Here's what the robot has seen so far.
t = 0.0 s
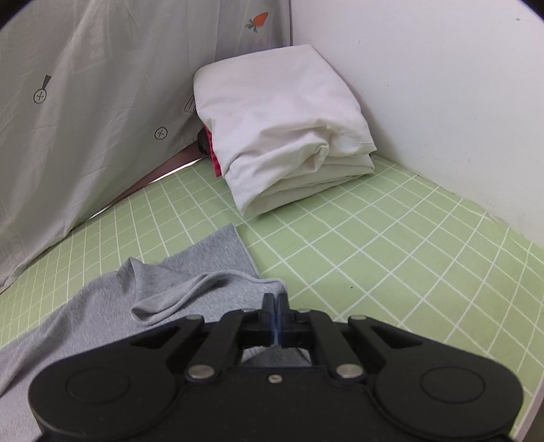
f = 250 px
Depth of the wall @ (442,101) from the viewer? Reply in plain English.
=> 27 centimetres or so.
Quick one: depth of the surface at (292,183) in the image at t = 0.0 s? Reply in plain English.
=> The surface at (292,183) in the image at t = 0.0 s sits about 34 centimetres away.
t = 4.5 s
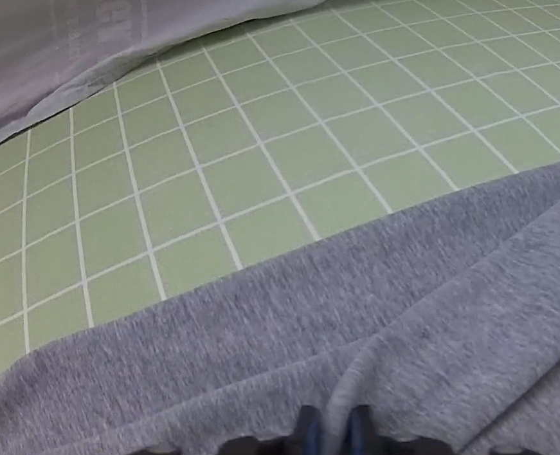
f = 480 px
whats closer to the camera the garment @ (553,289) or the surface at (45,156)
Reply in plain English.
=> The garment @ (553,289) is closer to the camera.
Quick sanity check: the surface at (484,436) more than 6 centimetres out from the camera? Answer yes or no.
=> yes
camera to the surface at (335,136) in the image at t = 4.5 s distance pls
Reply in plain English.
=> Depth: 27 centimetres.
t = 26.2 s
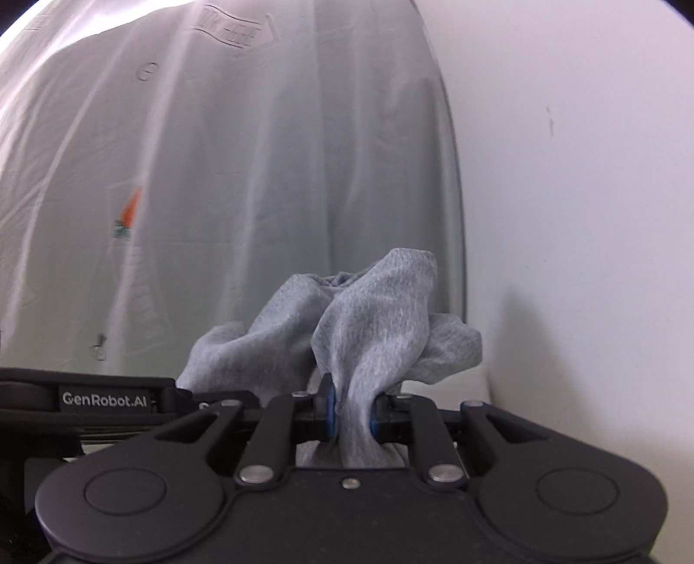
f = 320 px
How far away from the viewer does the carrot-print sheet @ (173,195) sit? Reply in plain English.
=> I'd estimate 29 centimetres.
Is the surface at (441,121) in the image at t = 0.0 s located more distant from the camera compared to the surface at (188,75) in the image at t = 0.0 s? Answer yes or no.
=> no
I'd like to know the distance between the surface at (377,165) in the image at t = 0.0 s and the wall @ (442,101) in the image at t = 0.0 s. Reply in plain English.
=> About 17 centimetres.
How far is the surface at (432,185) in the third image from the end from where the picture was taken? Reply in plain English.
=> 36 centimetres or so.
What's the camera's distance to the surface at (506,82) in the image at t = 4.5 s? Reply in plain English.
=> 29 centimetres from the camera.
